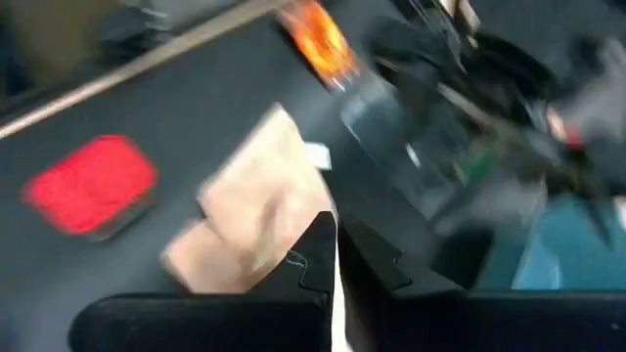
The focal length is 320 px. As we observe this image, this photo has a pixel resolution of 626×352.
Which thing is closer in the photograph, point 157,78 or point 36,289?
point 36,289

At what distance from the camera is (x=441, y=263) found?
0.43 meters

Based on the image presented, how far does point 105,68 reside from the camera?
31.6 centimetres

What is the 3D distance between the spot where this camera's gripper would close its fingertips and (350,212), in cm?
28.7

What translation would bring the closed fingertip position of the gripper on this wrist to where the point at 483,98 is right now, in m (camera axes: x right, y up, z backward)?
(0.107, 0.070, -0.107)

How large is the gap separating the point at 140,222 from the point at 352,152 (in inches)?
10.12

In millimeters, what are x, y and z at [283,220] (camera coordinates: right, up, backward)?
(-30, -50, -336)

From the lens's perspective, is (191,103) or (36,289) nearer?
(36,289)

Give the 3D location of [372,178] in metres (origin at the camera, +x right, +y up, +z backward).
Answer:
(0.080, -0.007, -0.420)

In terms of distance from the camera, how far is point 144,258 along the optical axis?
0.29m

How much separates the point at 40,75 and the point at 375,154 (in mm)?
372

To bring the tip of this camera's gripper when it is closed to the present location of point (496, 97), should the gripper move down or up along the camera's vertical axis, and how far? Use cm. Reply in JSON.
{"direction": "up", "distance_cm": 6.9}

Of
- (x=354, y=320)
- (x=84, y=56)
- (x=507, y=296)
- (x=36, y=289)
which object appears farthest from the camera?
(x=84, y=56)

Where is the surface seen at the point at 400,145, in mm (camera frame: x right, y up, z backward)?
(128, 40, -455)

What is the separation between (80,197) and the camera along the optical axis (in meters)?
0.21

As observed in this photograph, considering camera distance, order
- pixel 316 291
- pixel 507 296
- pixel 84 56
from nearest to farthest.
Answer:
1. pixel 507 296
2. pixel 316 291
3. pixel 84 56

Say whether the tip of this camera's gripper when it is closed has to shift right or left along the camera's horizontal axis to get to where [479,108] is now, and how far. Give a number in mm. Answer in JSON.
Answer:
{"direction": "right", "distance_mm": 108}

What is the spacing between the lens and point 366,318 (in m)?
0.07

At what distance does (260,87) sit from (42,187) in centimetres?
24.2

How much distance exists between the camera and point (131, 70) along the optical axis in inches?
12.86

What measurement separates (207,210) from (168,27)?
0.700 ft

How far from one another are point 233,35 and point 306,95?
11.5cm

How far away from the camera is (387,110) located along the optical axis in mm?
463

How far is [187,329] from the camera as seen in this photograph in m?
0.03

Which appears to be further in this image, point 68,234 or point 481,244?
point 481,244

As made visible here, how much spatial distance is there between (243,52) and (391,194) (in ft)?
0.86

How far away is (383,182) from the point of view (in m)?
0.43
